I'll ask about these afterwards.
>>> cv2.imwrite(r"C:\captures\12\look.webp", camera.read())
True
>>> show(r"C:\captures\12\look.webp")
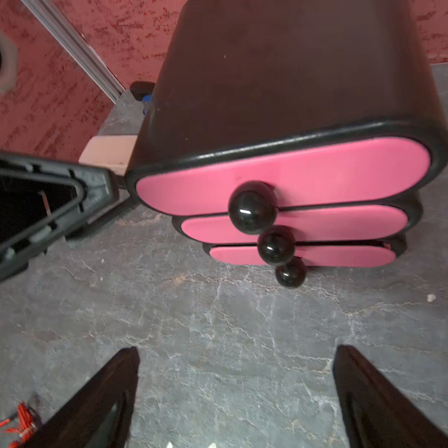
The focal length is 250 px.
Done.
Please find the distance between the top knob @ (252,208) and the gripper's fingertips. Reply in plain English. The distance separating the top knob @ (252,208) from the fingertips is 0.074 meters.
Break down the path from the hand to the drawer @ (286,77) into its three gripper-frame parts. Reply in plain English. The move that takes the tool tip to the drawer @ (286,77), in its own frame, is 0.029 meters to the right, 0.091 meters up and 0.097 meters forward.
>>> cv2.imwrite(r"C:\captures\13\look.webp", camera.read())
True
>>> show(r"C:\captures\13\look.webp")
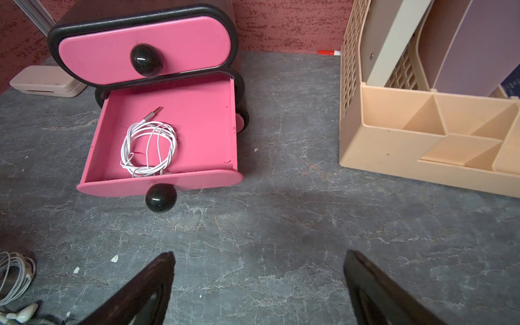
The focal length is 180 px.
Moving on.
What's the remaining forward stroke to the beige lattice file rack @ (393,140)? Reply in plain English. Counting only the direction the gripper points, the beige lattice file rack @ (393,140) is ahead of the jaw tips by 0.136 meters.
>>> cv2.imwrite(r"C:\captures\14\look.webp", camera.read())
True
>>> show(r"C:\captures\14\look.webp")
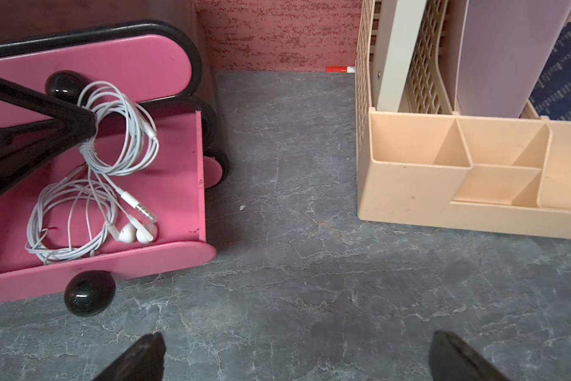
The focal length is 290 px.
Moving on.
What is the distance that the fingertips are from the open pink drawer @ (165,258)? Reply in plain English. From the fingertips, the distance to the open pink drawer @ (165,258) comes to 0.158 meters.
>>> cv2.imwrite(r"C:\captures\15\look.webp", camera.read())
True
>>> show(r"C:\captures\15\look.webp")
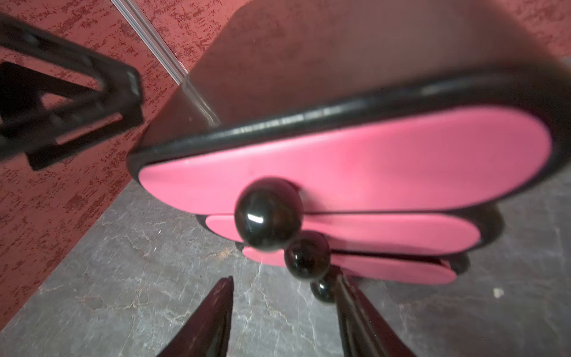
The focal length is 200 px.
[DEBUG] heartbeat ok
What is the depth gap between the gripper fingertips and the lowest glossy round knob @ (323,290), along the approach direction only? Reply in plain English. Along the tool axis, the lowest glossy round knob @ (323,290) sits beyond the tool tip by 0.044 meters.
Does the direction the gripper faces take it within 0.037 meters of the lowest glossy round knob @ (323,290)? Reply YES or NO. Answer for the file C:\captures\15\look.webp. NO.
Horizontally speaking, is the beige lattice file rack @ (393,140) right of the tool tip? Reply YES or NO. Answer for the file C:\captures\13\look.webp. YES.
